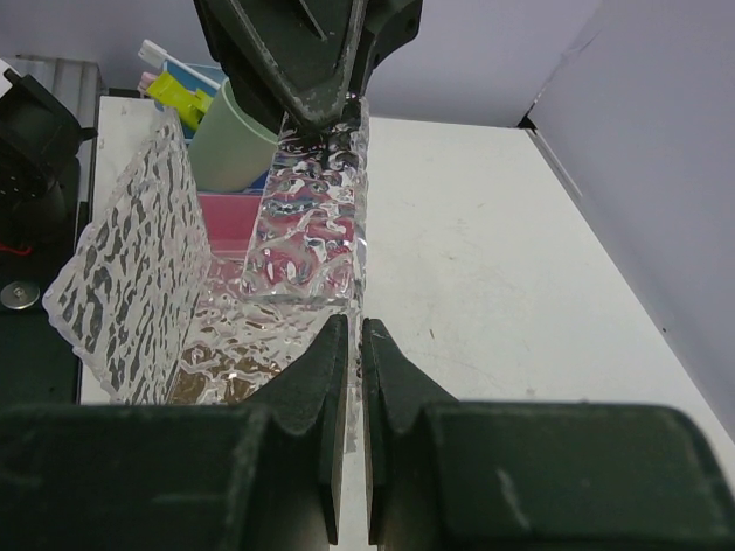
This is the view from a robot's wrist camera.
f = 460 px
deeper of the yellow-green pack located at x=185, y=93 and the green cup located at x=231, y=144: yellow-green pack
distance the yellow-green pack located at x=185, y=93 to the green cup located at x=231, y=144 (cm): 14.7
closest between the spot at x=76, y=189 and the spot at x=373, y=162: spot at x=76, y=189
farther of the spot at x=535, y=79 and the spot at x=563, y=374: spot at x=535, y=79
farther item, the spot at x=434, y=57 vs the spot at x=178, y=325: spot at x=434, y=57
